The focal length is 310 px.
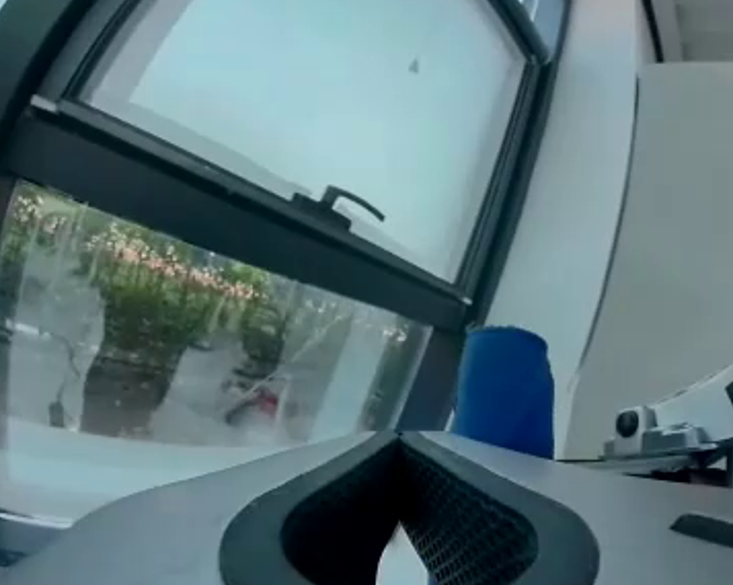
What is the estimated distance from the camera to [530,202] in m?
0.712

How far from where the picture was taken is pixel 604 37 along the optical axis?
59.4cm

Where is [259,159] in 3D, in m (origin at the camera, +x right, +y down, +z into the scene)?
(-0.170, -0.207, 0.452)

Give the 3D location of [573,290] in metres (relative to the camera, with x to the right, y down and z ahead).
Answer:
(0.445, -0.001, 0.586)

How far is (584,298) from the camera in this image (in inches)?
22.21

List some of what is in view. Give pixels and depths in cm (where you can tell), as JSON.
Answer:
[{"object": "window handle", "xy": [327, 206]}, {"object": "window glass", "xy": [313, 68]}, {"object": "cloth", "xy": [506, 388], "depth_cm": 12.2}]

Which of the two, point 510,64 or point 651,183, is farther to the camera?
point 510,64

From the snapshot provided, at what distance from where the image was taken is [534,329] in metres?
0.635

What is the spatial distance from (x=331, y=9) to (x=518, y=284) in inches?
27.63

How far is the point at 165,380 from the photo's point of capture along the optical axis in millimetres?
527

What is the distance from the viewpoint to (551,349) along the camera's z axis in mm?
593

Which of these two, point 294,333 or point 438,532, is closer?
point 438,532

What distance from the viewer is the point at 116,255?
417 mm

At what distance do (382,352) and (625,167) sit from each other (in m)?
0.760

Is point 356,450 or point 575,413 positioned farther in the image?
point 575,413

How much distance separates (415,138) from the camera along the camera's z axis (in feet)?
2.007

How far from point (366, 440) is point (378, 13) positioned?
0.707 m

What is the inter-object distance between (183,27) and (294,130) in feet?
0.769
